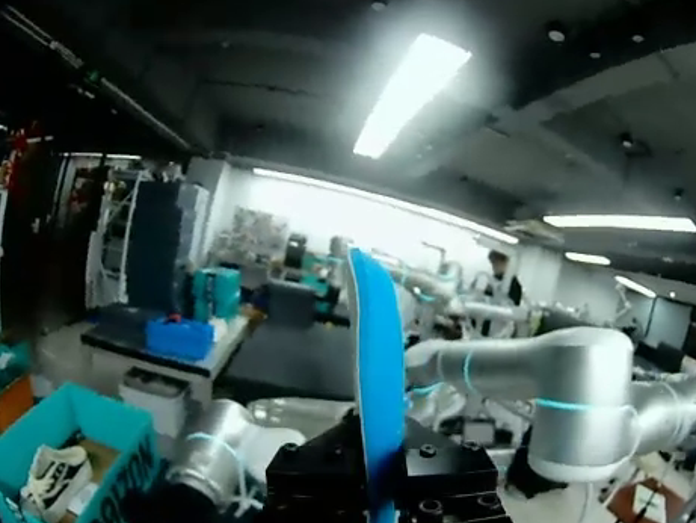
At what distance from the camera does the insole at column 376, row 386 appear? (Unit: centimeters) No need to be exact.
8 centimeters.
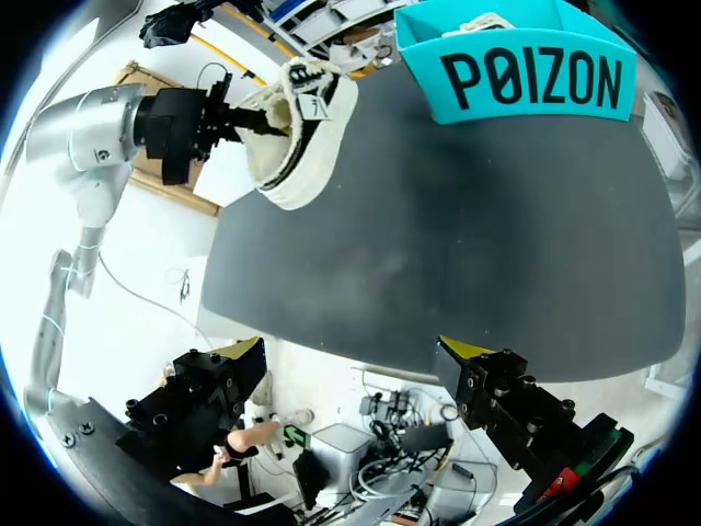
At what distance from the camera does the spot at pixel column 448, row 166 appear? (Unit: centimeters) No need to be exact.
30 centimeters.
